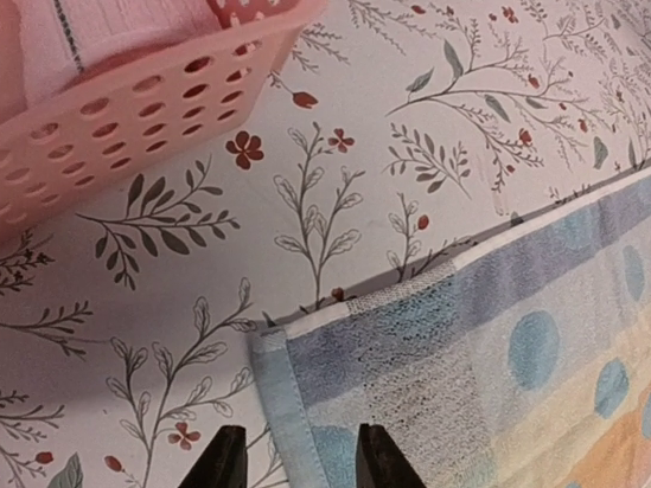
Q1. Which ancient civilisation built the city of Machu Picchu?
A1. Machu Picchu was built by the Inca civilisation.

Q2. distance from camera to pixel x=31, y=404, in inches? Number only.
A2. 4.9

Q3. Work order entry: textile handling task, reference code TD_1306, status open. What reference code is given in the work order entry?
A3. TD_1306

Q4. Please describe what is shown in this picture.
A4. A cloth with bluish and orange areas and round spots lies on a surface printed with leafy sprigs and red flowers, with a perforated pink basket at the upper left and two dark gripper tips at the bottom edge.

Q5. what is distance of the basket at x=127, y=114 to the camera
Measure in inches. Number only.
A5. 3.9

Q6. Give the depth of pixel x=287, y=242 relative to the camera. Measure in inches. Number only.
A6. 6.7

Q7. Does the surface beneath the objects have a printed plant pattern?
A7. Yes, it does.

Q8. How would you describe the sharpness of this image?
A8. The image is somewhat soft and lacks crisp fine detail.

